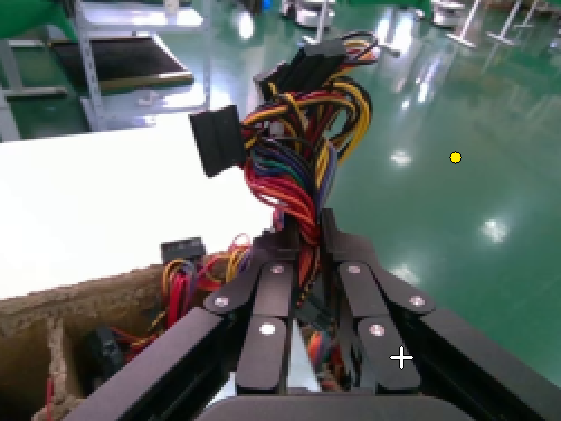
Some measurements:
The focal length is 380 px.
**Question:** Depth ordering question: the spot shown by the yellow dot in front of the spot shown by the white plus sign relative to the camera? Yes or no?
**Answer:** no

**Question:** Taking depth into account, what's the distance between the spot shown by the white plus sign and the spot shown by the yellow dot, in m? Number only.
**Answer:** 2.71

